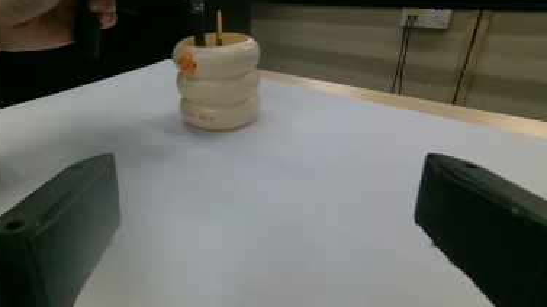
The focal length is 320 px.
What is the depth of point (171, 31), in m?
1.097
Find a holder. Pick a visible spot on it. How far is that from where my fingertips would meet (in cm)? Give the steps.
Where the fingertips would meet: at (263, 168), depth ≈ 11.2 cm
Holder: at (218, 81), depth ≈ 34.6 cm
Ahead = object depth − fingertip depth = 34.6 − 11.2 = 23.4 cm
Right of the fingertips ≈ -3.1 cm
Down from the fingertips ≈ -7.8 cm
Total distance = √(ahead² + right² + down²) = √(23.4² + (-3.1)² + (-7.8)²) = 24.9 cm
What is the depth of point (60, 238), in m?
0.063
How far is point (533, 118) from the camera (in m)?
1.176
